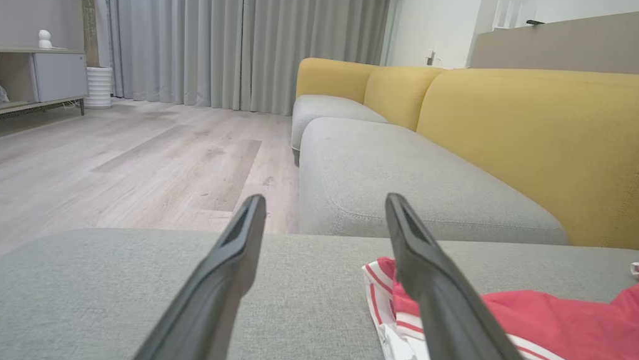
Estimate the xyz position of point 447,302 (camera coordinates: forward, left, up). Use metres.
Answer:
(0.067, -0.028, -0.027)

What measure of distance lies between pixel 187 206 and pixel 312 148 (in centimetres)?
56.7

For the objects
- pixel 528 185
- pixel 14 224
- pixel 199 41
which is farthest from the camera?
pixel 199 41

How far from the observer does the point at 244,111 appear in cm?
356.6

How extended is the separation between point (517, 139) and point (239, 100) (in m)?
3.15

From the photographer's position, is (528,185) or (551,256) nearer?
(551,256)

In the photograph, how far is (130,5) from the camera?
10.169 feet

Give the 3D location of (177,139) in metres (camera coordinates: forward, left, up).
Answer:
(2.101, 0.976, 0.280)

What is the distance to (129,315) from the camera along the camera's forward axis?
0.826 ft

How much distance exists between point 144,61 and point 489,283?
3.87m

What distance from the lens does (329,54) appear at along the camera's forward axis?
136.15 inches

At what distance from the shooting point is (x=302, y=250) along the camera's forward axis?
37.9 cm

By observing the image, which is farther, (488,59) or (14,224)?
(488,59)

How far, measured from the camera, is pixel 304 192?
2.918ft

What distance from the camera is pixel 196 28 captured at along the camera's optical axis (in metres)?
3.23

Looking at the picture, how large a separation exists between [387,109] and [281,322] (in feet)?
6.46

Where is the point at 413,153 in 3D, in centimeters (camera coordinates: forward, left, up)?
(95.0, -29.3, 8.4)

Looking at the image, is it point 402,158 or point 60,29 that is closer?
point 402,158

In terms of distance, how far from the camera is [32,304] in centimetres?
25.4

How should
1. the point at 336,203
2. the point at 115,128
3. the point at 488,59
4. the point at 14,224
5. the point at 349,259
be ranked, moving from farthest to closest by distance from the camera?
the point at 115,128, the point at 488,59, the point at 14,224, the point at 336,203, the point at 349,259

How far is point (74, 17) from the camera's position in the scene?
8.323 ft

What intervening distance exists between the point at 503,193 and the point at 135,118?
108.83 inches

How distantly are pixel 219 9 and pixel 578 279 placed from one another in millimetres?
3689
